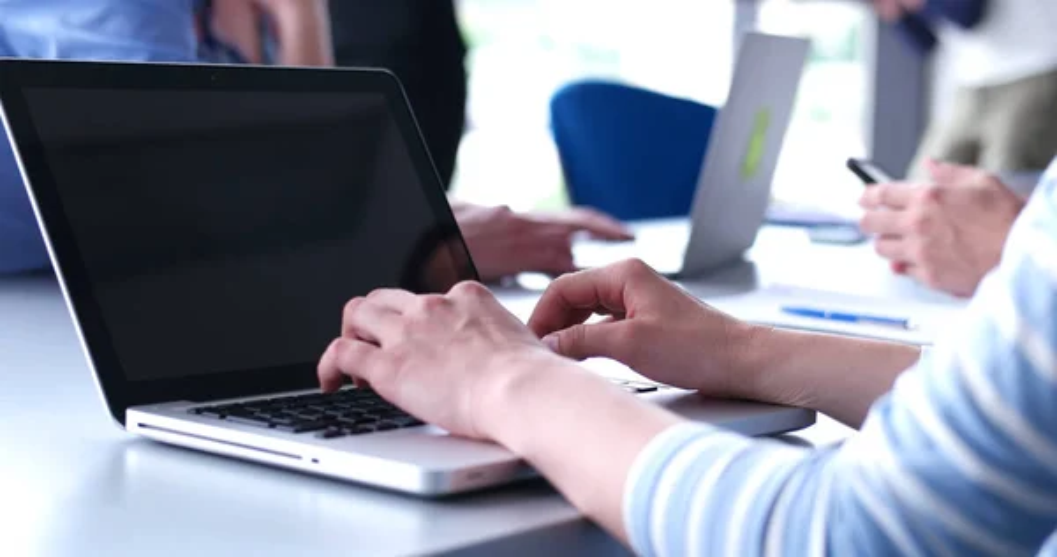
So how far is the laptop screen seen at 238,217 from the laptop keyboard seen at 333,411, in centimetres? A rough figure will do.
21 centimetres
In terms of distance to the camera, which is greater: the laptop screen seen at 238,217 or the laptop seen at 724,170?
the laptop
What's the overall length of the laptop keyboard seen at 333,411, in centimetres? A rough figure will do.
28 centimetres
